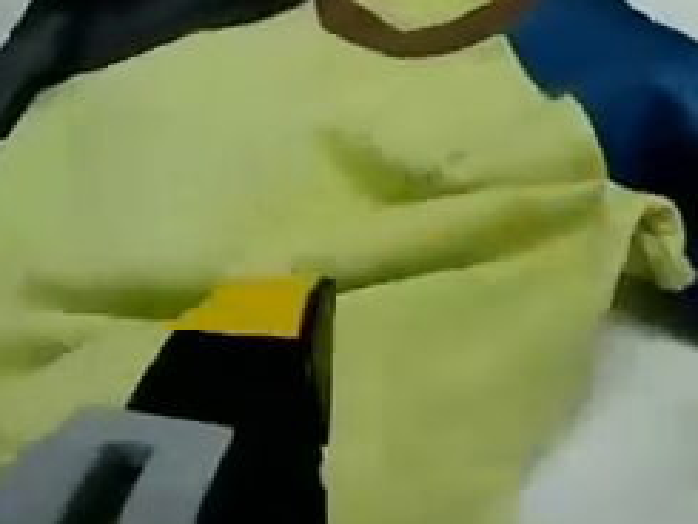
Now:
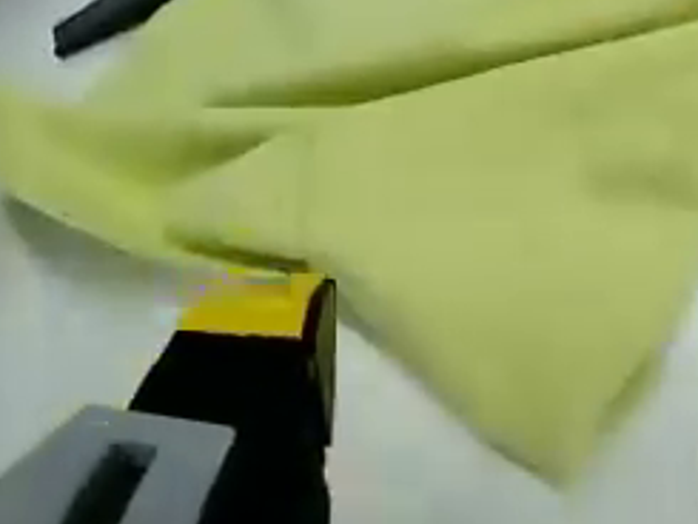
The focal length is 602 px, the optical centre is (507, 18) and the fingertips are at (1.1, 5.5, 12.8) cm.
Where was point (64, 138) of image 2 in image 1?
out of view
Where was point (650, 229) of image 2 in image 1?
[441, 494]
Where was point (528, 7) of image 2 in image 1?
[338, 208]
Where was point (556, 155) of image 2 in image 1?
[358, 405]
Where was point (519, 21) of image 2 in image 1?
[328, 228]
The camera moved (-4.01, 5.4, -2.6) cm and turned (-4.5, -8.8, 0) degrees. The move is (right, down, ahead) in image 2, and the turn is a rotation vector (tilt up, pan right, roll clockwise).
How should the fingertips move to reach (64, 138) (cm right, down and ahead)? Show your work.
Same point in image 1: out of view, so can't triangulate
Depth ~ 20.2 cm
Right of the camera ~ -18.9 cm
Down from the camera ~ 5.1 cm
Offset = (right, down, depth) - fingertips = (-18.9, 5.1, 20.2) - (1.1, 5.5, 12.8) = (-20.0, -0.4, 7.4) cm
Between the fingers? no
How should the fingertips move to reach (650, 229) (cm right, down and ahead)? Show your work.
Same point in image 1: (441, 494)
Lens distortion: too large to triangulate
Depth ~ 15.8 cm
Right of the camera ~ 4.0 cm
Down from the camera ~ 5.9 cm
Offset = (right, down, depth) - fingertips = (4.0, 5.9, 15.8) - (1.1, 5.5, 12.8) = (2.9, 0.4, 3.0) cm
Between the fingers? no
